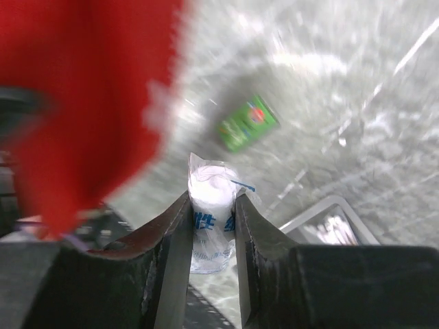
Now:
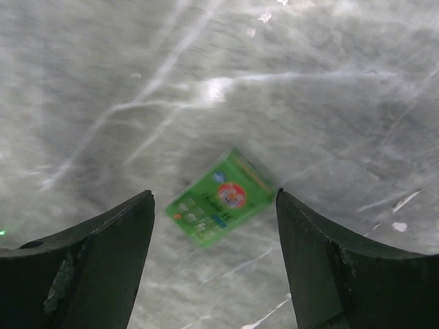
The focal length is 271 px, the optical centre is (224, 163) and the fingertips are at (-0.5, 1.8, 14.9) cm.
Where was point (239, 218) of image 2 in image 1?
[258, 131]
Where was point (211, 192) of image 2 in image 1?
[245, 113]
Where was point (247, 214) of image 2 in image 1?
[263, 127]
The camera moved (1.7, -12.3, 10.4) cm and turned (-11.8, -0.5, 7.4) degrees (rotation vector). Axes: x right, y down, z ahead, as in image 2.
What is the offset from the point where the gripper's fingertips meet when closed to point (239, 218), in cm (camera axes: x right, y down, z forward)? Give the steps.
Same point in image 1: (258, 131)
Lens distortion: small
Without the rotation = (258, 131) rotated by (11.8, 0.5, -7.4) degrees = (254, 68)
Shift in y = 68 − 218 = -150 px
Pixels from centre = 68 − 163 = -95 px
Depth = (focal length × move down − pixels from centre × move ahead) / shift = (271 × (-12.3) − (-95) × 10.4) / (-150) = (-3333.3 − (-988)) / (-150) = -2345.3 / (-150) = 15.6 cm
Right of the camera = (x − centre x) × depth / focal length = (239 − 224) × 15.6 / 271 = 0.9 cm
Down from the camera = (y − centre y) × depth / focal length = (218 − 163) × 15.6 / 271 = 3.2 cm
From the fingertips = (right, down, depth) − fingertips = (0.9, 3.2, 15.6) − (-0.5, 1.8, 14.9) = (1.4, 1.4, 0.7) cm
Would the fingertips close on that exact spot? maybe
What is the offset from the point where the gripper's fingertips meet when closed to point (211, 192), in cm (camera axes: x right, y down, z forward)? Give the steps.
Same point in image 1: (245, 113)
Lens distortion: small
Without the rotation = (245, 113) rotated by (11.8, 0.5, -7.4) degrees = (238, 50)
Shift in y = 50 − 192 = -142 px
Pixels from centre = 50 − 163 = -113 px
Depth = (focal length × move down − pixels from centre × move ahead) / shift = (271 × (-12.3) − (-113) × 10.4) / (-142) = (-3333.3 − (-1175.2)) / (-142) = -2158.1 / (-142) = 15.2 cm
Right of the camera = (x − centre x) × depth / focal length = (211 − 224) × 15.2 / 271 = -0.7 cm
Down from the camera = (y − centre y) × depth / focal length = (192 − 163) × 15.2 / 271 = 1.6 cm
From the fingertips = (right, down, depth) − fingertips = (-0.7, 1.6, 15.2) − (-0.5, 1.8, 14.9) = (-0.2, -0.2, 0.3) cm
Would the fingertips close on that exact spot? yes
